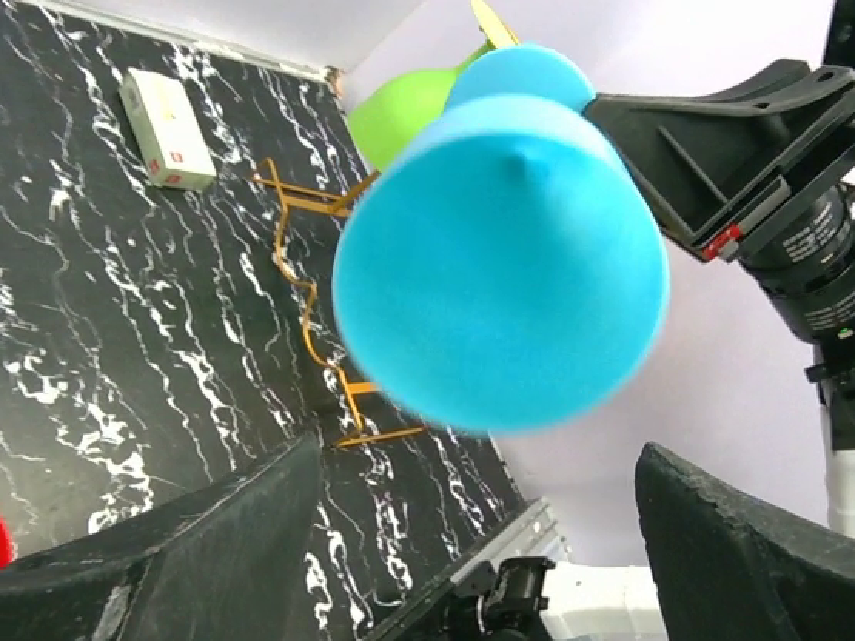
Prompt: I'd like the distance from the camera to the small white box at (176,154).
a: 212.5 centimeters
b: 60.0 centimeters
c: 112.9 centimeters
Response: b: 60.0 centimeters

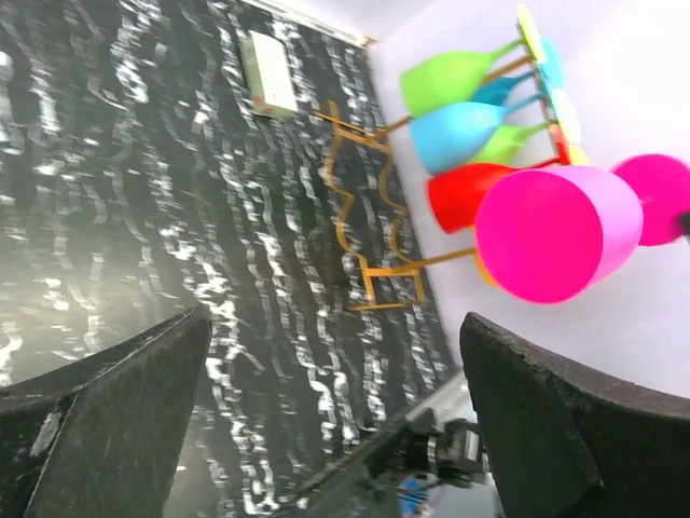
Prompt: I'd like the distance from the camera to the small white box at (264,56).
a: 60.7 centimeters
b: 31.3 centimeters
c: 117.9 centimeters
Response: a: 60.7 centimeters

